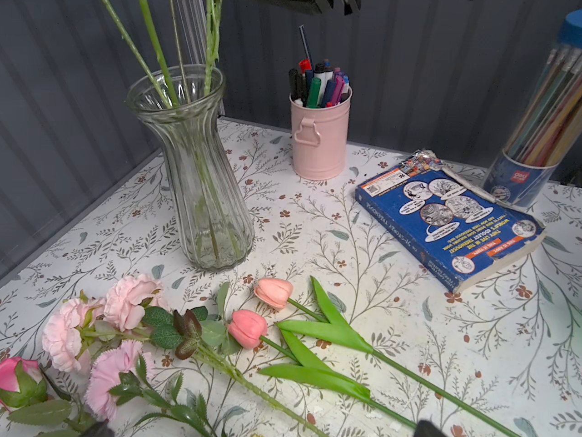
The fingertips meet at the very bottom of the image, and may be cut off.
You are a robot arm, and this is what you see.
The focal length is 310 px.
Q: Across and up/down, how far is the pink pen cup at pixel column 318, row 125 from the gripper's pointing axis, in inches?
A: right: 3.4, up: 2.1
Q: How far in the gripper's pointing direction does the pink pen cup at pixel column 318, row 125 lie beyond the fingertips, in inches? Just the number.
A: 16.6
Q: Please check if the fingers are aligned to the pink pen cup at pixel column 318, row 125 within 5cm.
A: No.
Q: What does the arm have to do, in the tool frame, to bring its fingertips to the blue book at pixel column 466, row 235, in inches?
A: right: 10.1, down: 2.2, forward: 11.4
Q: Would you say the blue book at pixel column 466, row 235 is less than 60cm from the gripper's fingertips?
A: Yes.
